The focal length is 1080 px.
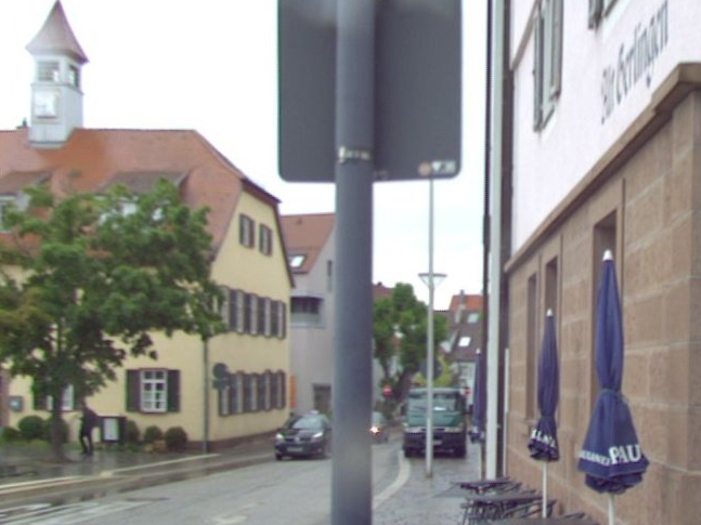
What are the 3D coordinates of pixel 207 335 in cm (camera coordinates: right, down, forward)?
(-414, 210, 3222)

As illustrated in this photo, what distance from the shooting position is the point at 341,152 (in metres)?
3.31

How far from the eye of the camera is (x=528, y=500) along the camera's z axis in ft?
35.4

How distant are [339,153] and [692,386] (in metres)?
2.32

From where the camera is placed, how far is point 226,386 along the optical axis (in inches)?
1622

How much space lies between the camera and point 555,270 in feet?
31.3

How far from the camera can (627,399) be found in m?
6.08

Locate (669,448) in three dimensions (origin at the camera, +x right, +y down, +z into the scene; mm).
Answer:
(1563, 880, 5110)

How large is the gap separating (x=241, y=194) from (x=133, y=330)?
14.8 meters

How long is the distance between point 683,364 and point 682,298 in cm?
30

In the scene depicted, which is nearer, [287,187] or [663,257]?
[287,187]

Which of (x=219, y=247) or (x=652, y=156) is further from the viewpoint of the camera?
(x=219, y=247)

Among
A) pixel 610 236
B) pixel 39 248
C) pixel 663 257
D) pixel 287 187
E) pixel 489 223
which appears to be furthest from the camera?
pixel 39 248

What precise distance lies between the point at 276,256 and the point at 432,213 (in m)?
24.7

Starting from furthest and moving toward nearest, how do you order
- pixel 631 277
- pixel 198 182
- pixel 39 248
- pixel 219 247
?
pixel 198 182 → pixel 219 247 → pixel 39 248 → pixel 631 277

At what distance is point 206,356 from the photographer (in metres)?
39.3

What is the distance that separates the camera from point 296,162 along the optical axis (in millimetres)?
3478

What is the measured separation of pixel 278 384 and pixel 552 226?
4097cm

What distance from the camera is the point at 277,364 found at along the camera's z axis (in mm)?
48752

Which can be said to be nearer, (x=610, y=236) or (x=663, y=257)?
(x=663, y=257)

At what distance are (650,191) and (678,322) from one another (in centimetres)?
96

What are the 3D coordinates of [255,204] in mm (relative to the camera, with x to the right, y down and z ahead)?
(-3769, -2216, 45241)

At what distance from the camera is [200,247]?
110ft
